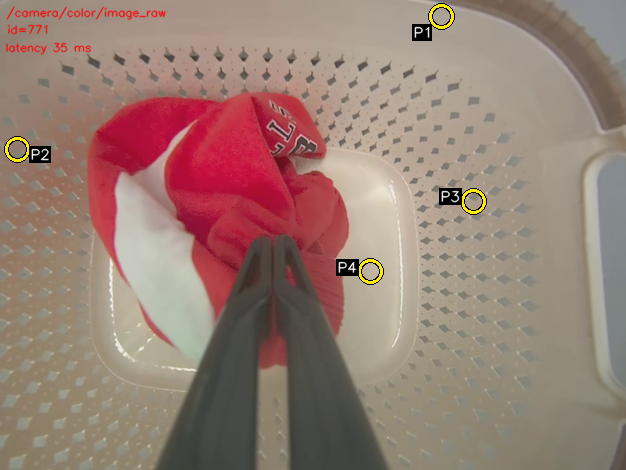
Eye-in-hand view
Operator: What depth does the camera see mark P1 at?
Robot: 13.6 centimetres
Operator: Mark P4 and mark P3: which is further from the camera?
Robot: Mark P4
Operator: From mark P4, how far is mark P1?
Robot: 18.7 centimetres
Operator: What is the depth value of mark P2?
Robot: 14.2 centimetres
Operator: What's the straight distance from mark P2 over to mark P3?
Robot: 26.5 centimetres
